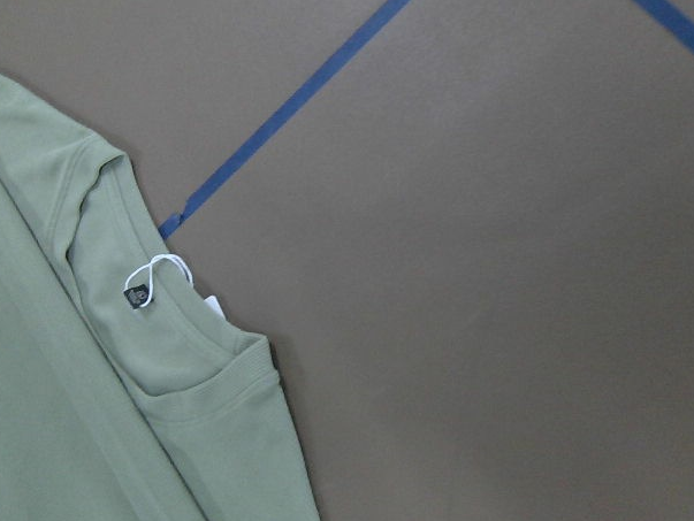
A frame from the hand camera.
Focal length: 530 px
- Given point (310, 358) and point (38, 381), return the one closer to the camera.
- point (310, 358)
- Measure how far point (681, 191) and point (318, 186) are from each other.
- 179 millimeters
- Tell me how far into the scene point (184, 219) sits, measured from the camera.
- 331 millimeters
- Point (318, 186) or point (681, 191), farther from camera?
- point (318, 186)
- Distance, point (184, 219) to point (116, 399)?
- 121 millimeters
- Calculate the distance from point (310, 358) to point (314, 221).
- 76 millimeters
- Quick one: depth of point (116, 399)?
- 335 millimeters
